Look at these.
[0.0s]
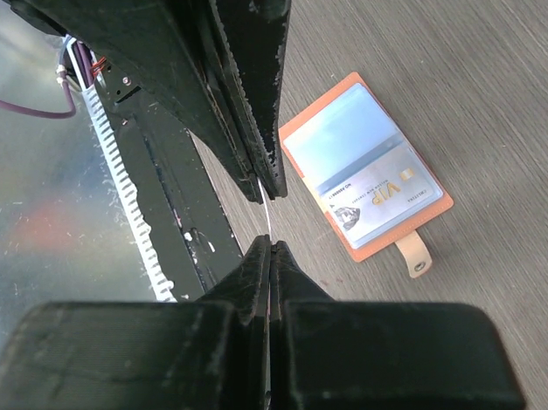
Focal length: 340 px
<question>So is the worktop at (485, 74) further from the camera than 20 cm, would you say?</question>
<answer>Yes.</answer>
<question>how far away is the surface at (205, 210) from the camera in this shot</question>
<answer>39.7 cm.</answer>
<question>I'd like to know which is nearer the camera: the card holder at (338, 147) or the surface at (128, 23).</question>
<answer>The surface at (128, 23).</answer>
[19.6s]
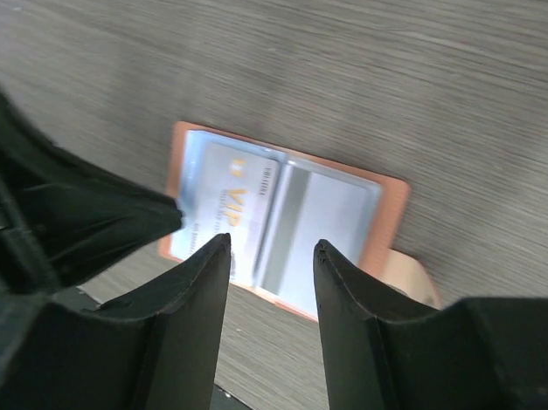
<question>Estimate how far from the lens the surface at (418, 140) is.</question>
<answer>18.8 cm.</answer>
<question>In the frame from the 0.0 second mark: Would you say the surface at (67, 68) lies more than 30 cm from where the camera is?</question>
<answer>Yes.</answer>
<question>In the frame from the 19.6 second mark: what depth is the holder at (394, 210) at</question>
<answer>19.6 cm.</answer>
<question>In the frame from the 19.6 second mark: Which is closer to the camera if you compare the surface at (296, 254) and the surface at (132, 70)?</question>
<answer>The surface at (296, 254).</answer>
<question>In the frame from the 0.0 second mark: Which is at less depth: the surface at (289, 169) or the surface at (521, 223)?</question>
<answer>The surface at (521, 223).</answer>
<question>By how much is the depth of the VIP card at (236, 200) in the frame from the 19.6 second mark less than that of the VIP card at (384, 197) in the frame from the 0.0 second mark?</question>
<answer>8.9 cm.</answer>
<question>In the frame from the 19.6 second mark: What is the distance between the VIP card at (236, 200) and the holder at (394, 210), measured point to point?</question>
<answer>9.9 cm.</answer>
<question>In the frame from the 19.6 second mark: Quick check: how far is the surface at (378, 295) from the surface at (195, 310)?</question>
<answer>4.6 cm.</answer>
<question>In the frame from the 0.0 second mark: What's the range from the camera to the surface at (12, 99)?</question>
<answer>53.8 cm.</answer>
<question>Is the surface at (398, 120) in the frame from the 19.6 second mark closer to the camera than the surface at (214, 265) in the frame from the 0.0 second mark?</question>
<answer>Yes.</answer>
